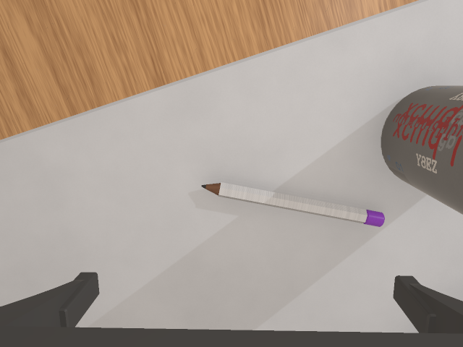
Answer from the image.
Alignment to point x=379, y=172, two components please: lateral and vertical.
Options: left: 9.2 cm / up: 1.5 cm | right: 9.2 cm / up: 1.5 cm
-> right: 9.2 cm / up: 1.5 cm
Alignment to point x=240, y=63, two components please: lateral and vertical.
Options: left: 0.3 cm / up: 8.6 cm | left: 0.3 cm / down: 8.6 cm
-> left: 0.3 cm / up: 8.6 cm
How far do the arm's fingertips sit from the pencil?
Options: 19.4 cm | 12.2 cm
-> 12.2 cm
